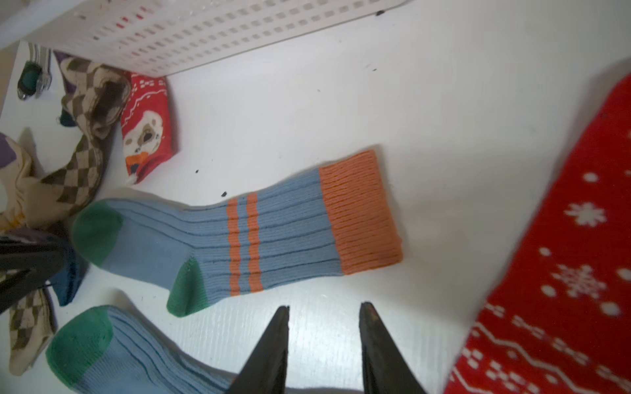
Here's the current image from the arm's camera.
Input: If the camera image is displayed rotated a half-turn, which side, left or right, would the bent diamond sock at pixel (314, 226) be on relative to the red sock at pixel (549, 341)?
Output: right
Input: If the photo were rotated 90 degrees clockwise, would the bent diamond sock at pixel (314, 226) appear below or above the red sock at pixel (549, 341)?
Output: above
